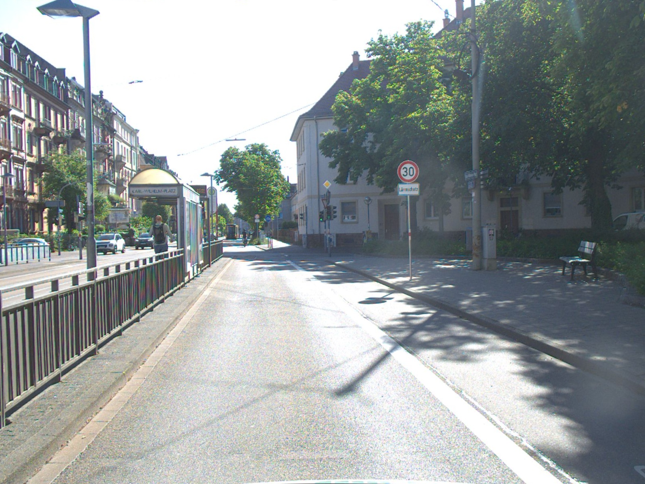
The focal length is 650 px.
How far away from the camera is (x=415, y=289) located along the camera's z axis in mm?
15522

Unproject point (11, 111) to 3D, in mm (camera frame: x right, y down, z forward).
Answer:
(-26859, -10790, 56599)

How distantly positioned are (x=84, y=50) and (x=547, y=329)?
22.9 feet

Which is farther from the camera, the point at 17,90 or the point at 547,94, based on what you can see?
the point at 17,90

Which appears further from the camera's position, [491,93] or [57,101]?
[57,101]

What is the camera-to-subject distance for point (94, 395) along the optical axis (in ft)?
18.5

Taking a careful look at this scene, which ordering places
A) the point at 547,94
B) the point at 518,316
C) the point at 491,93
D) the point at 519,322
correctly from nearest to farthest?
1. the point at 519,322
2. the point at 518,316
3. the point at 491,93
4. the point at 547,94

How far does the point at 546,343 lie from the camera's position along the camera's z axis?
8.39m

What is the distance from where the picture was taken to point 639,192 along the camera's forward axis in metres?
41.2

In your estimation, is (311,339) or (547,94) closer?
(311,339)

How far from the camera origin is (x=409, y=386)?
20.8 ft

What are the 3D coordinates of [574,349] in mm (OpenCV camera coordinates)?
(2992, 1217, 7697)

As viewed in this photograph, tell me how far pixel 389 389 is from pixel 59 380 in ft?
10.2

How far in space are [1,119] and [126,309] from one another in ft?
180

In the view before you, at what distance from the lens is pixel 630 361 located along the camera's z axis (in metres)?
6.88

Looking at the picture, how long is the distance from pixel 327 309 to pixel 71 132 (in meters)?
73.8

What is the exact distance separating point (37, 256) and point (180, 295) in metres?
23.3

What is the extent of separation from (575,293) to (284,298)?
6.08m

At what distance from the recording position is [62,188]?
6355cm

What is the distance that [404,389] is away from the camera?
20.6 ft

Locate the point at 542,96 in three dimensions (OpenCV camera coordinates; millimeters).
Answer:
(8646, -5442, 25380)

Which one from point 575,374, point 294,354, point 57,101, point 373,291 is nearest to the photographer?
point 575,374

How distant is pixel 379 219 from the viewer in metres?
52.1
